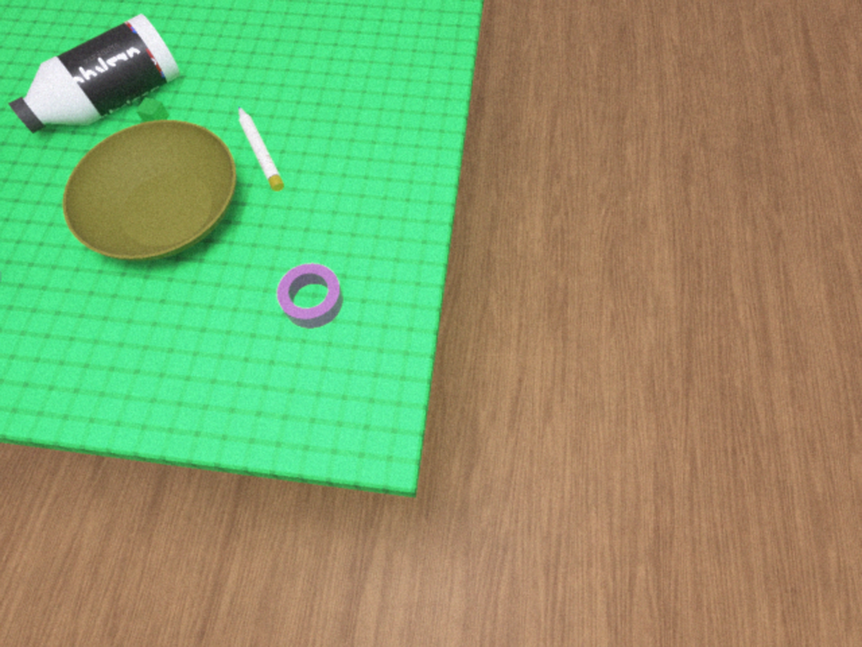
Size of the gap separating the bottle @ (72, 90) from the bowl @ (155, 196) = 2.2 inches
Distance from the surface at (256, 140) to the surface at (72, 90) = 6.6 inches
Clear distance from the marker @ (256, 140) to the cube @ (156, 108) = 2.8 inches
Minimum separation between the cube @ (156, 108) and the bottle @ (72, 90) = 0.3 inches
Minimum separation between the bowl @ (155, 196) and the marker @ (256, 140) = 1.3 inches
